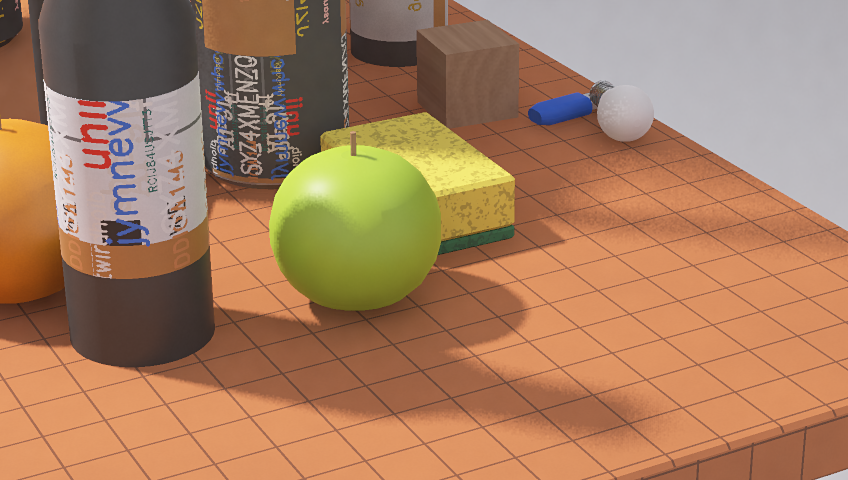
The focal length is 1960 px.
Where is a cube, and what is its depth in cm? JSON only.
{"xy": [467, 73], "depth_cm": 100.5}
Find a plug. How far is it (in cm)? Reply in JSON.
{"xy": [561, 109], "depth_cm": 101.4}
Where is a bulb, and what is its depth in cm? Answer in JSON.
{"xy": [622, 110], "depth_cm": 97.9}
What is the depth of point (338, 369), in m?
0.79
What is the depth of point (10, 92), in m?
1.04
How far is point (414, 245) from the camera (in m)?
0.80
